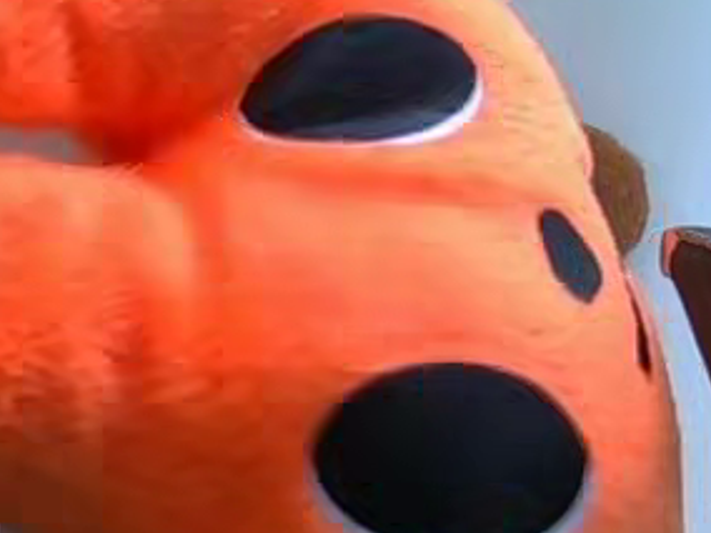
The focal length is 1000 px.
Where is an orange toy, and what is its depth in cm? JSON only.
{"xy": [289, 329], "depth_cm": 6.5}
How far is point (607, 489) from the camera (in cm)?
6.6
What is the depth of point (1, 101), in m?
0.085
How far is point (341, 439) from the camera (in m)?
0.064
